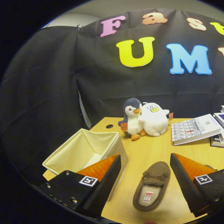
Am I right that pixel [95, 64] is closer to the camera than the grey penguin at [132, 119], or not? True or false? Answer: False
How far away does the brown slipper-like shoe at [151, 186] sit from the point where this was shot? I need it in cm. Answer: 23.2 centimeters
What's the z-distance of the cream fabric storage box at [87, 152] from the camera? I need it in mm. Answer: 438 millimeters
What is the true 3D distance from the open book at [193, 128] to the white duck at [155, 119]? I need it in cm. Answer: 20.2 centimeters
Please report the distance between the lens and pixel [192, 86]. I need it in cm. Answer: 56.6 centimeters
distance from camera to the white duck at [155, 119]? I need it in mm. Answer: 466 millimeters
